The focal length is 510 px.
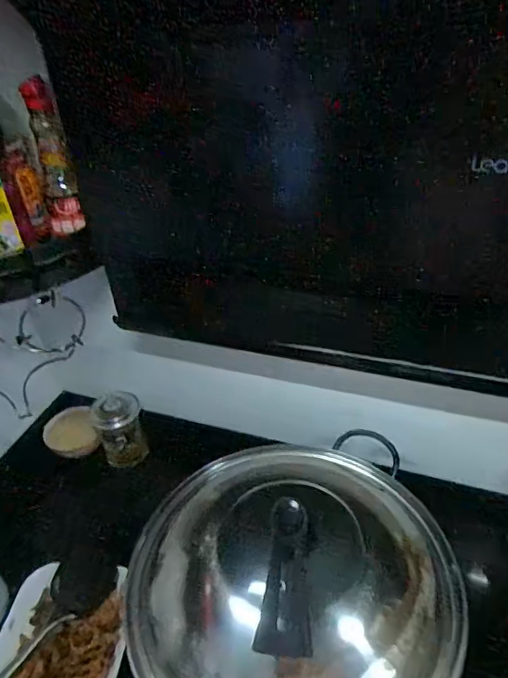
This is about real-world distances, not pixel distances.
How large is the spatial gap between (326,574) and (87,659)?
358 millimetres

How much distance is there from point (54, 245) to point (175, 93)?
0.262 meters

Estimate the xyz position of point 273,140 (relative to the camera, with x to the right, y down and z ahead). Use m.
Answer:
(0.027, -0.275, 0.702)

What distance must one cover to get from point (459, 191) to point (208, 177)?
0.345 metres

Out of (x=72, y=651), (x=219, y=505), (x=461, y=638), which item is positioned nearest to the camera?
(x=461, y=638)

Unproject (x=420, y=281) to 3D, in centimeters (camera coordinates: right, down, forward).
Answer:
(24.3, -8.3, 73.7)

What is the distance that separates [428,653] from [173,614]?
0.882 feet

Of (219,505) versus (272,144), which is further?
(272,144)

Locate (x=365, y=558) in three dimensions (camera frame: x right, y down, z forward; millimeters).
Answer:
(128, 251, 579)

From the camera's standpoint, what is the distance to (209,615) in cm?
56.0

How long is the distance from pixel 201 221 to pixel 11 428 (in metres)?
0.545

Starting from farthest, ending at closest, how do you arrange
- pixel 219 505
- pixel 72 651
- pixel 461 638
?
1. pixel 72 651
2. pixel 219 505
3. pixel 461 638

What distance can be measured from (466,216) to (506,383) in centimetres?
23.9

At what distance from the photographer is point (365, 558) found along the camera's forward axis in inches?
22.80

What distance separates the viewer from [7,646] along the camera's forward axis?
27.31 inches

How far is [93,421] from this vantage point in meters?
0.925

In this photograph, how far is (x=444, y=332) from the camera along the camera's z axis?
741mm

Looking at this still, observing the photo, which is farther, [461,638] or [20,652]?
[20,652]

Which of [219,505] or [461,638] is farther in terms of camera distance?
[219,505]

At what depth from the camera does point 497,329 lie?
0.706m

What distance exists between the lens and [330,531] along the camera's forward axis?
23.68 inches

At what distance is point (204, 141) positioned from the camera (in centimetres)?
68.4

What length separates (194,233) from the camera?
74.4 centimetres
